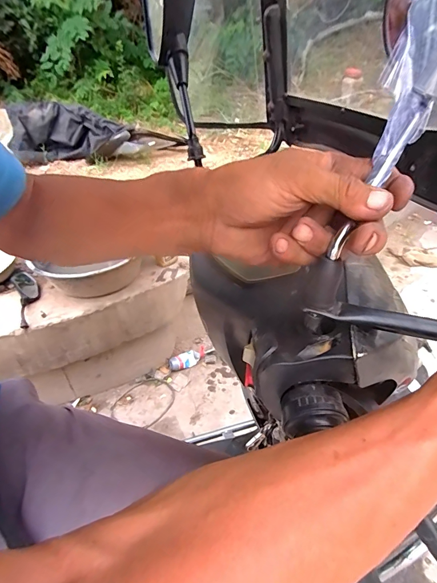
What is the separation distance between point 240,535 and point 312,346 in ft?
0.469

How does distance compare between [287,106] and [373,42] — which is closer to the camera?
[373,42]

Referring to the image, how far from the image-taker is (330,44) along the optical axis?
0.502m

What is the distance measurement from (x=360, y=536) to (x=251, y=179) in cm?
20.8

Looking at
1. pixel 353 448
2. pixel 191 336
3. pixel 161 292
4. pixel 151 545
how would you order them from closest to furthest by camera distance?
pixel 151 545 → pixel 353 448 → pixel 161 292 → pixel 191 336

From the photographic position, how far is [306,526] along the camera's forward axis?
137 millimetres

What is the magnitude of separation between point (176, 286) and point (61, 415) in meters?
1.034

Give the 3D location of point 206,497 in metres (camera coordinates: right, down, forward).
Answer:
(-0.006, 0.100, 0.155)

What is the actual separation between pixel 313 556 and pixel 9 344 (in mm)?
1293

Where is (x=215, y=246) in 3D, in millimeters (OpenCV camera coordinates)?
(-3, -31, 272)

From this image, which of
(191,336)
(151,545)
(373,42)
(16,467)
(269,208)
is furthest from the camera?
(191,336)

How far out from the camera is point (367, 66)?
480mm

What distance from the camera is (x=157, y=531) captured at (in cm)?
14.4

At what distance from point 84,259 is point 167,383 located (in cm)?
130.2

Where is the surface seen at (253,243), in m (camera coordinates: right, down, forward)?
(0.026, -0.032, 0.265)

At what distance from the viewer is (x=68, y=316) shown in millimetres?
1240

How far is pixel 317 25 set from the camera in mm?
504

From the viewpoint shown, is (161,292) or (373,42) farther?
(161,292)

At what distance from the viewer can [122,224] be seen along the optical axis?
0.320 metres

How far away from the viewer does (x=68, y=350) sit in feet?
4.217

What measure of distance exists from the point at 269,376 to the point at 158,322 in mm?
1249

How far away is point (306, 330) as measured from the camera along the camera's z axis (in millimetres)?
261
